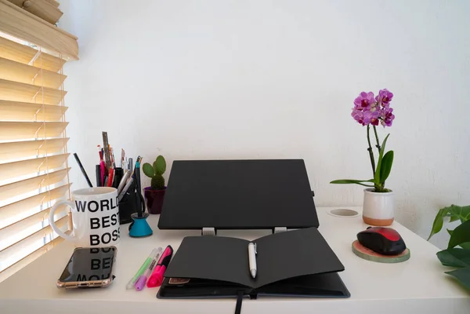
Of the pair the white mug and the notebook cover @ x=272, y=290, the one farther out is the white mug.
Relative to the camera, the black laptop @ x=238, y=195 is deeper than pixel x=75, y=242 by 123 millimetres.
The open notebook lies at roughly 668 millimetres from the camera.
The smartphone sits 659 millimetres from the camera.
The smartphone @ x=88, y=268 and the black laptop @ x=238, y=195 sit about 361 millimetres from each other.
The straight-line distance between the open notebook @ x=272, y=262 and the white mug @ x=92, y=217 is 356 millimetres.
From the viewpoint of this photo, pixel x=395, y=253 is 708 millimetres away.
